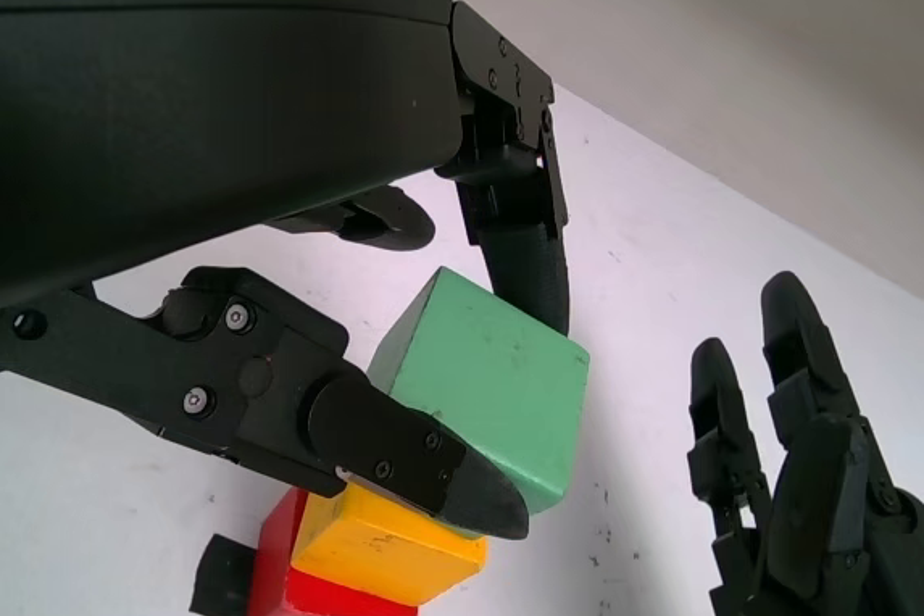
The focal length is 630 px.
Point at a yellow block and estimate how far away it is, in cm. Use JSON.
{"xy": [363, 542], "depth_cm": 17.8}
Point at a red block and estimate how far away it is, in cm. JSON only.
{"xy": [305, 615], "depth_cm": 19.7}
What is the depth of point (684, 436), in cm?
38.3
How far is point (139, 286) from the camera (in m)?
0.290
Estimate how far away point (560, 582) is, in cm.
29.6
